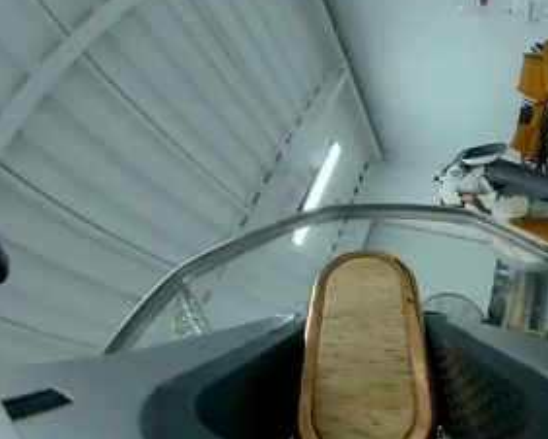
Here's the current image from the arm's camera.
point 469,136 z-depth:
10.2 ft.
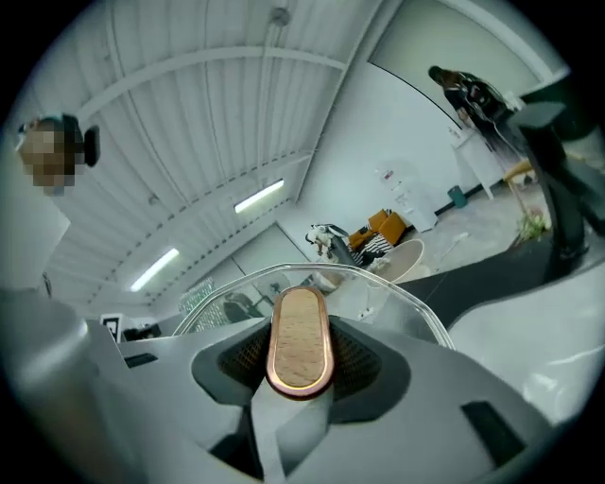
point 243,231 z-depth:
13.0 ft.
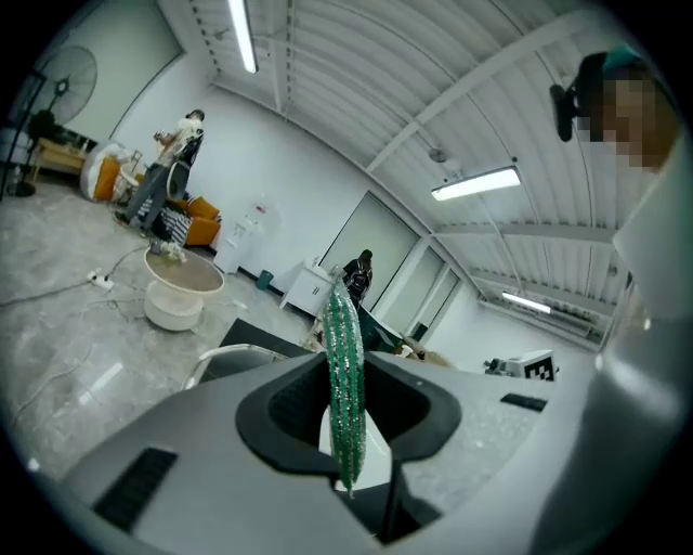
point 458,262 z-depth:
11.3 ft.
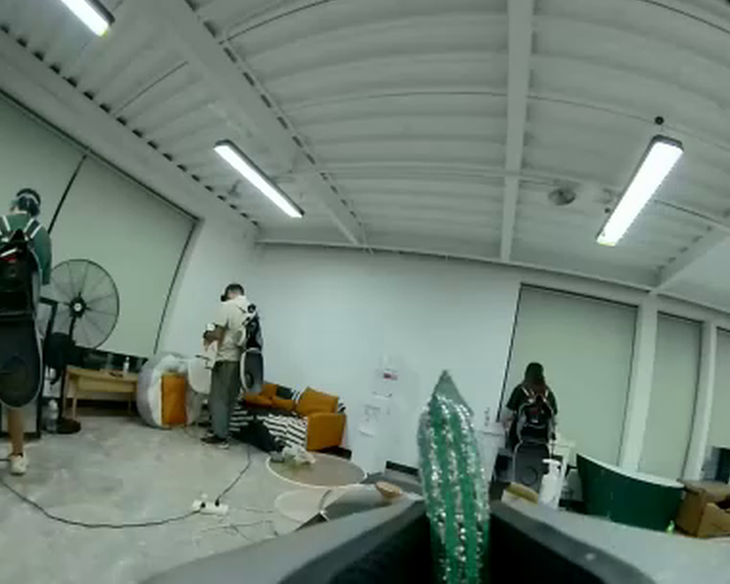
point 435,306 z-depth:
11.5 ft.
